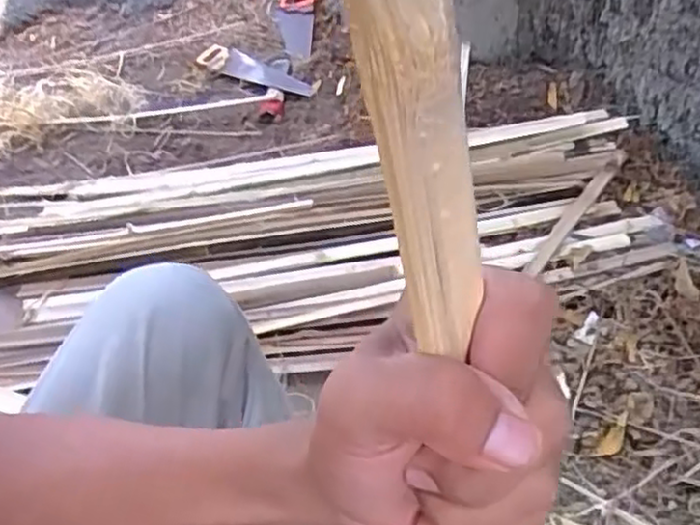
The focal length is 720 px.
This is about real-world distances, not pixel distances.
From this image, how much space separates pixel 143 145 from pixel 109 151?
7.9cm

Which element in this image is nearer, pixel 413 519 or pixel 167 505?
pixel 413 519

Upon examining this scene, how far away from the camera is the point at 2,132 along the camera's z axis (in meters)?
1.727

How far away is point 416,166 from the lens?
0.168 meters

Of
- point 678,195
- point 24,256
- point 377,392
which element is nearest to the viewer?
point 377,392

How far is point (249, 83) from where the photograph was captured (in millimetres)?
1796

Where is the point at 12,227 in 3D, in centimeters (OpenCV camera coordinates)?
(-67.0, -7.0, 139.1)

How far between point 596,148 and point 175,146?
36.70 inches

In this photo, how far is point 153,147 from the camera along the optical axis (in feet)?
5.465

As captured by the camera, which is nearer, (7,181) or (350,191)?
(350,191)

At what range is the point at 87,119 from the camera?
1.723 meters

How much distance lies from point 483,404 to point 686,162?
3.800 ft

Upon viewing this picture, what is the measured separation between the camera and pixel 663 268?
40.39 inches

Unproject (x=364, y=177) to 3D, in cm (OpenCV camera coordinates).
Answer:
(2.5, -14.9, 125.5)

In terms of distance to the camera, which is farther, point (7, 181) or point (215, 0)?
point (215, 0)

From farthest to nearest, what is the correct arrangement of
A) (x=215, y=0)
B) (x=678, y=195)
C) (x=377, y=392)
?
(x=215, y=0), (x=678, y=195), (x=377, y=392)

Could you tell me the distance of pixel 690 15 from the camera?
1.144 meters

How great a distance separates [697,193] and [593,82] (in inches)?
13.03

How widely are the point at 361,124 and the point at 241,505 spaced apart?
1.226 m

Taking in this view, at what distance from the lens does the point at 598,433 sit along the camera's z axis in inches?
35.25

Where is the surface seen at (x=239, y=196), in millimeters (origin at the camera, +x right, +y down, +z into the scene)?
(-203, -122, 1316)

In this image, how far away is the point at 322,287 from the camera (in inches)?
45.10

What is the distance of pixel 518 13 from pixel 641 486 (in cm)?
108.4
